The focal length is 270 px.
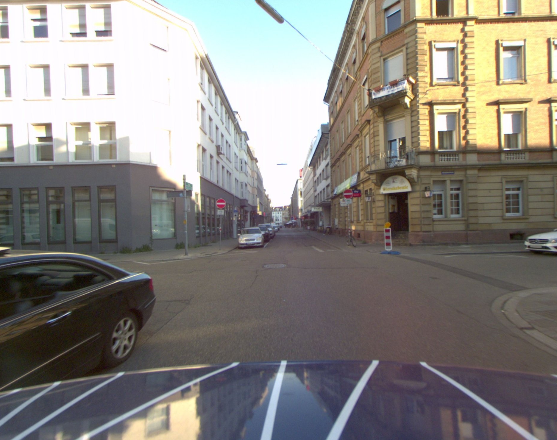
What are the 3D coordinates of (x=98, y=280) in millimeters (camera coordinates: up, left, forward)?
(-683, 2010, 3075)

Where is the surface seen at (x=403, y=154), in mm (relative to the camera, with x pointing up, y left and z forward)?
(3908, -7566, 16287)

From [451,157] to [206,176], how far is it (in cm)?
1681

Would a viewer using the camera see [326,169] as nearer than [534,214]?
No

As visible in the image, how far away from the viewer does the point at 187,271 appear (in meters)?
9.63

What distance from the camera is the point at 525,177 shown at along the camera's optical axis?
14.9 m

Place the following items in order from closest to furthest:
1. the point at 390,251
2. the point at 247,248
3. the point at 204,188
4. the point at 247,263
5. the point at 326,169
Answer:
the point at 247,263, the point at 390,251, the point at 247,248, the point at 204,188, the point at 326,169

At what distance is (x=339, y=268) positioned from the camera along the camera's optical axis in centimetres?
931

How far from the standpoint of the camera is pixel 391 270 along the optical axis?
889 cm

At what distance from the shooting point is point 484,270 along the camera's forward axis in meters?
8.56

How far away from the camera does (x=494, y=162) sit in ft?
49.2

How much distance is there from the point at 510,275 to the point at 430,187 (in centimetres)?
811

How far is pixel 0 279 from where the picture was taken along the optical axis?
216cm

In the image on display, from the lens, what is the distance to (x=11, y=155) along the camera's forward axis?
15773 mm

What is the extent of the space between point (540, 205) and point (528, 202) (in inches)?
27.5

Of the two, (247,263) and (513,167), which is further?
(513,167)

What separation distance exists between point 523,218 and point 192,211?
19.6 m

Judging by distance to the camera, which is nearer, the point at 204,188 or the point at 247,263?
the point at 247,263

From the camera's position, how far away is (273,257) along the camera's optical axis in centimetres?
1273

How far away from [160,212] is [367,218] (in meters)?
13.9

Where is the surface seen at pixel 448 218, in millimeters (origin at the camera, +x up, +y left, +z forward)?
(63, -9563, 14988)

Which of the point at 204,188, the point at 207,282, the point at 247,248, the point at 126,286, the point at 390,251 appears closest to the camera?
the point at 126,286

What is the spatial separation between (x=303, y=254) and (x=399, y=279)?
21.4 ft
